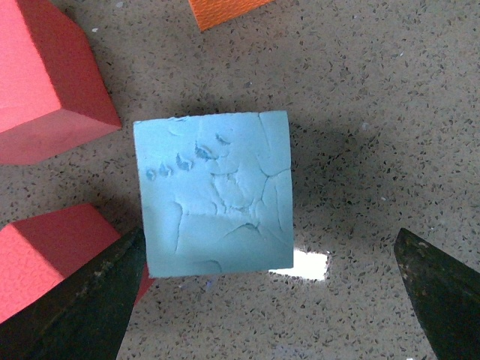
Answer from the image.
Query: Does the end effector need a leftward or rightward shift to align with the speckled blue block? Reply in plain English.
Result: Pretty sure it's left.
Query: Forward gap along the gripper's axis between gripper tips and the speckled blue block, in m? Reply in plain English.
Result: Estimated 0.017 m.
